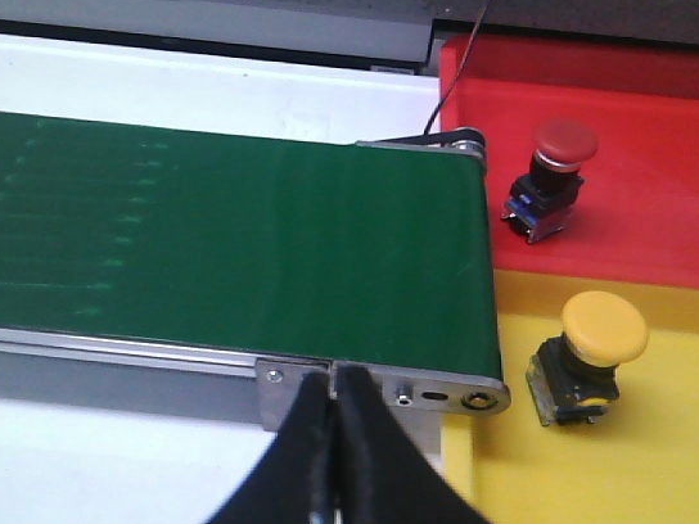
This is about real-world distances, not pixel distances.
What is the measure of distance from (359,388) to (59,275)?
0.800 feet

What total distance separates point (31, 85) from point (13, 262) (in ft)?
0.850

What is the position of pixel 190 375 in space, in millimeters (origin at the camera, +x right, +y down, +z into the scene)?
(-80, 58, 320)

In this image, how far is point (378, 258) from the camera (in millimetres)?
319

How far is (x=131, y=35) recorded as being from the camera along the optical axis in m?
0.551

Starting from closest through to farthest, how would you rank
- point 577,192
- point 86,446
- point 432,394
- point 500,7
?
point 432,394, point 86,446, point 577,192, point 500,7

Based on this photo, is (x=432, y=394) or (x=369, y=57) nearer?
(x=432, y=394)

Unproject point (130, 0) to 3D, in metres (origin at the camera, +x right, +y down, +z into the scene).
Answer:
(-0.182, -0.218, 0.520)

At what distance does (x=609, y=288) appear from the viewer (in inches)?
14.47

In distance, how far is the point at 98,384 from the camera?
34.0 cm

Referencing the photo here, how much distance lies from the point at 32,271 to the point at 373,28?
34.0cm

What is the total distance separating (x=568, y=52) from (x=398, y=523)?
512mm

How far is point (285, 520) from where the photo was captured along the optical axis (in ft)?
0.228

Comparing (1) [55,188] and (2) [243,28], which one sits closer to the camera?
(1) [55,188]

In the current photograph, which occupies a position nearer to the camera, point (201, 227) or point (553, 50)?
point (201, 227)

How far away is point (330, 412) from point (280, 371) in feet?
0.634

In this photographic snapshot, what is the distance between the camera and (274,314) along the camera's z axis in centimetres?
29.5

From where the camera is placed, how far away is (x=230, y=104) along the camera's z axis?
0.501 metres

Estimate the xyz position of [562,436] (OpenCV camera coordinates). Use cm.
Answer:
(11.1, 9.1, 33.5)

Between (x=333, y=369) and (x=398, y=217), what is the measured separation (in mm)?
98

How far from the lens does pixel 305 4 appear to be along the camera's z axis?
497 mm

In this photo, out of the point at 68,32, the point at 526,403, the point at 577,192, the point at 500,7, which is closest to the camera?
the point at 526,403

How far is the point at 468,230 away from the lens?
33.4 centimetres
